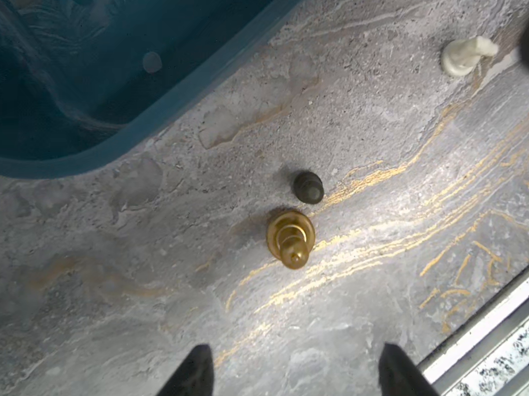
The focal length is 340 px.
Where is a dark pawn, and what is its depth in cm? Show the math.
Pixel: (307, 186)
Endpoints: (296, 175), (321, 201)
Size in pixels = sqrt((321 - 296)^2 + (201 - 175)^2) = 36 px
Actual size: about 1.8 cm
Depth = focal length * actual size / size in pixels = 340 * 1.8 / 36 = 17.0 cm
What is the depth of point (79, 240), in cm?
17.0
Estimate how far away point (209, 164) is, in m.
0.172
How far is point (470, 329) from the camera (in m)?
0.189
